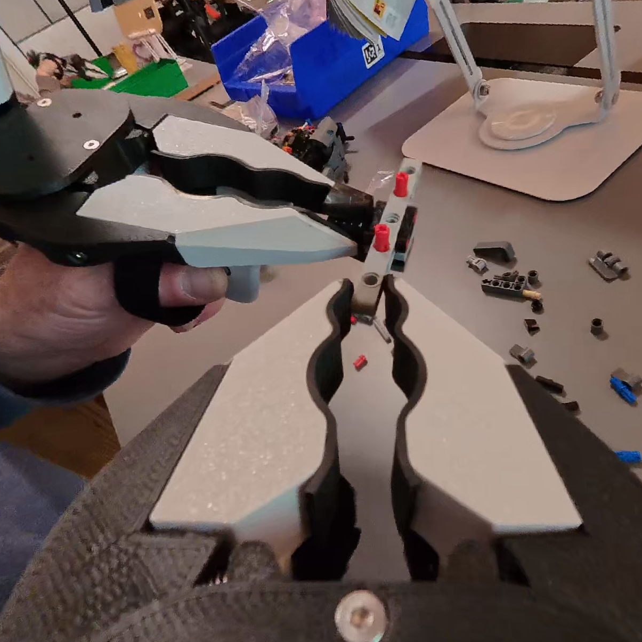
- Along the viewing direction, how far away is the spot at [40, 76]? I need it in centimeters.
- 258.2 cm.
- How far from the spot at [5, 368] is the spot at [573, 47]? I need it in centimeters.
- It's about 63.3 cm.
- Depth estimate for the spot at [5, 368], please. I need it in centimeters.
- That's 24.5 cm.
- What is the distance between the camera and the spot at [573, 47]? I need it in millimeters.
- Depth: 482 mm.
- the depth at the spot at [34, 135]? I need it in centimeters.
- Roughly 19.0 cm.
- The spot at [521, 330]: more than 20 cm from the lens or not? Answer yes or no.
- Yes.
